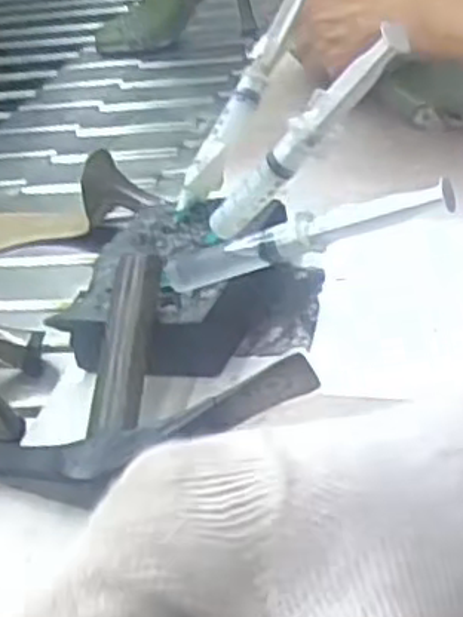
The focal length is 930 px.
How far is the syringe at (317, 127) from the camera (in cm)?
44.4
